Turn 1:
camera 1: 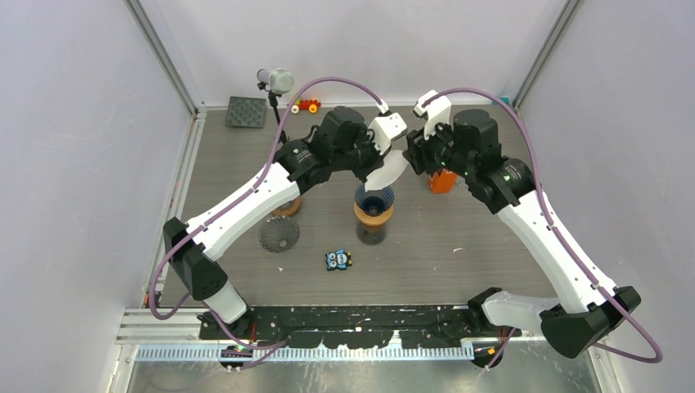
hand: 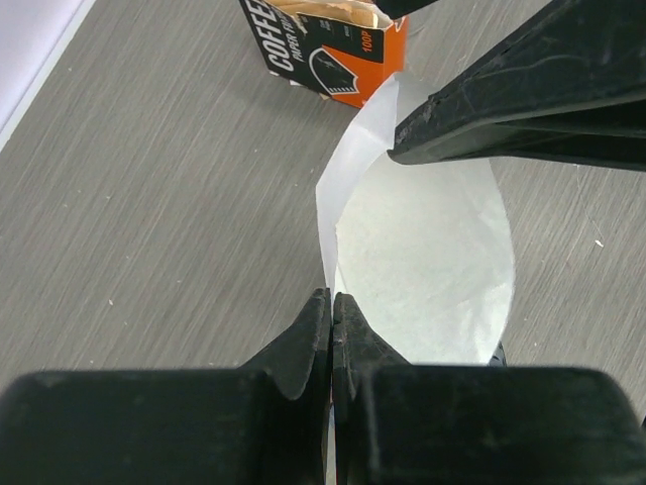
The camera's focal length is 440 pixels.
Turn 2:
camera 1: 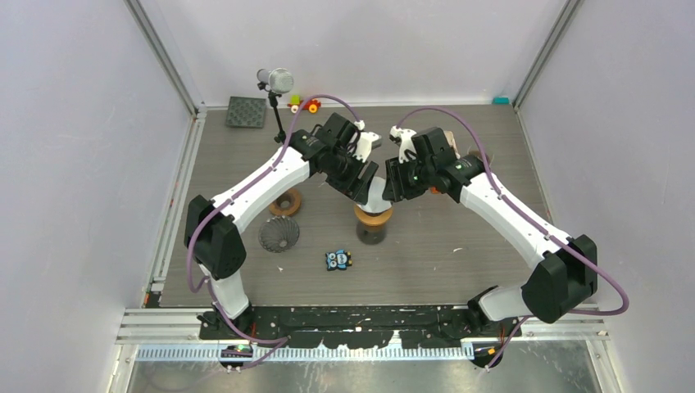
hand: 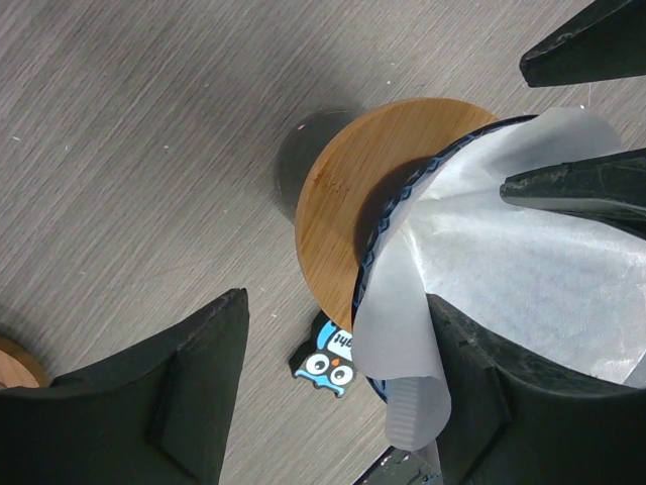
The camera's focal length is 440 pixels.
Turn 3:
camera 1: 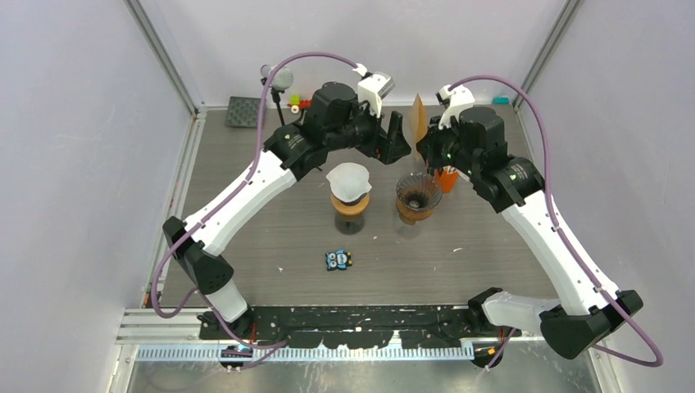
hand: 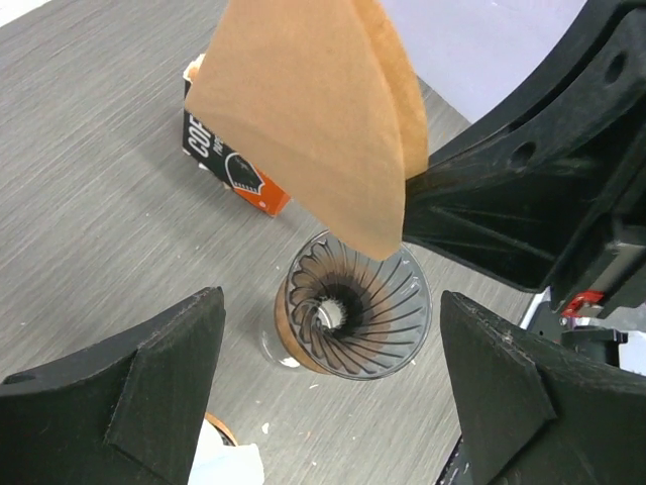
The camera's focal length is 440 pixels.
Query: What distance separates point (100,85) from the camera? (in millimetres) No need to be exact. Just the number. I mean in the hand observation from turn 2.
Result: 249
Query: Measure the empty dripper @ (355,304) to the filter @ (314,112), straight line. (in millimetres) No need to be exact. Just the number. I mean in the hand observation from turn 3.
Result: 247
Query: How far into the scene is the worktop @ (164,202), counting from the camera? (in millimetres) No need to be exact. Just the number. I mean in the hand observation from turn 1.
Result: 464
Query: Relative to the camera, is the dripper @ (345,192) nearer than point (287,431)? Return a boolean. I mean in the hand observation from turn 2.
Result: true
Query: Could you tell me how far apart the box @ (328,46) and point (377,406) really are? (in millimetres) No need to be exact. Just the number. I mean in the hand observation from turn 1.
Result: 374
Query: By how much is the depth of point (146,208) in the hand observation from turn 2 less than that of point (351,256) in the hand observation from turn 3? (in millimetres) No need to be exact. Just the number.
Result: 64
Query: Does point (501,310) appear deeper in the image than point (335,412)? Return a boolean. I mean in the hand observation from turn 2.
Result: false
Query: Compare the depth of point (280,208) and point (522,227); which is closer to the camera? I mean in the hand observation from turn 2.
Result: point (522,227)
